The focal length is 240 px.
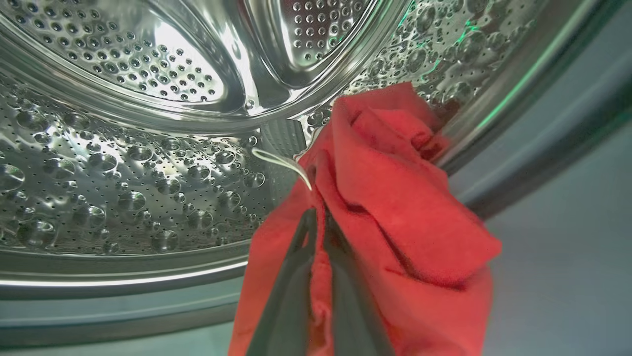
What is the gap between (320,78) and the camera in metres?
0.333

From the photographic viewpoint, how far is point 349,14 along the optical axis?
0.288m

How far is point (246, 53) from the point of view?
0.965 feet

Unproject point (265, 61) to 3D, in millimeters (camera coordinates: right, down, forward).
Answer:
(-65, -165, 306)

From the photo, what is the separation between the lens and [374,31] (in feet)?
0.965

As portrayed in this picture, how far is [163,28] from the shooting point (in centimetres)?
24.8

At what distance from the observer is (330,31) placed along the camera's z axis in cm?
30.1

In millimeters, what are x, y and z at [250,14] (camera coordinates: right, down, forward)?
(-74, -195, 260)

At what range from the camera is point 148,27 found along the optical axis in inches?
9.56

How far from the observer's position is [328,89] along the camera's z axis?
335 millimetres

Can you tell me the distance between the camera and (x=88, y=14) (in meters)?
0.217

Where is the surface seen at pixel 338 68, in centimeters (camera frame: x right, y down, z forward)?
(3.0, -16.6, 32.7)

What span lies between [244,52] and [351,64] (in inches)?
5.46
